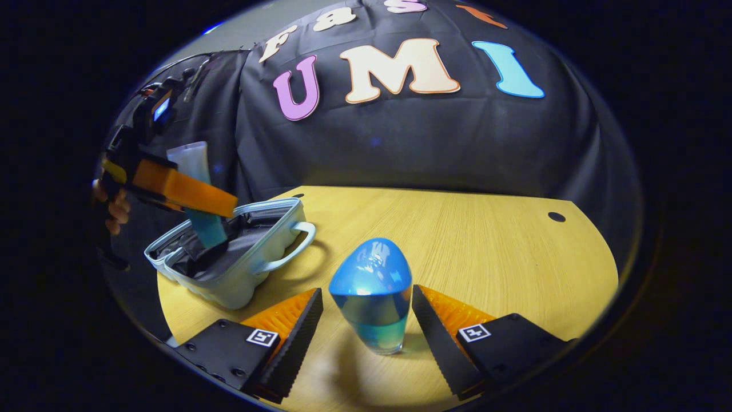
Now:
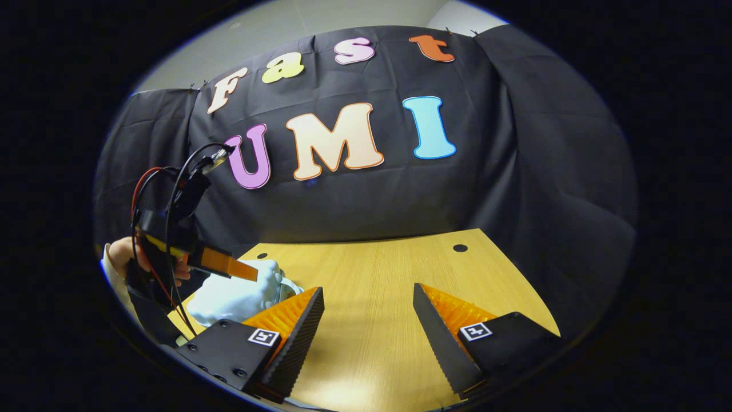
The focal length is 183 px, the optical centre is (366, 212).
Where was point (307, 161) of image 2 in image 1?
[363, 84]
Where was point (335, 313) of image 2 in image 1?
hidden
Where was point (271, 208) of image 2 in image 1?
[318, 141]
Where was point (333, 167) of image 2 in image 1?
[395, 90]
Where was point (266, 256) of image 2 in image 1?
[300, 197]
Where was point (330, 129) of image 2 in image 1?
[391, 56]
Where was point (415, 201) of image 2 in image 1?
[501, 143]
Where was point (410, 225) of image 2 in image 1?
[493, 176]
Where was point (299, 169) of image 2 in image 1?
[353, 92]
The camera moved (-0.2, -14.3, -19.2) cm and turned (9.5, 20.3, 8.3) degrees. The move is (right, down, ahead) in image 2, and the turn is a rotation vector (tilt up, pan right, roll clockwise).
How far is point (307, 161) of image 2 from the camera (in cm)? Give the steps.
Match in image 1: (363, 84)
Lens distortion: too large to triangulate
Depth ~ 69.3 cm
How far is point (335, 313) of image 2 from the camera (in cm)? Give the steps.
Match in image 1: hidden, so can't triangulate
Depth ~ 41.3 cm
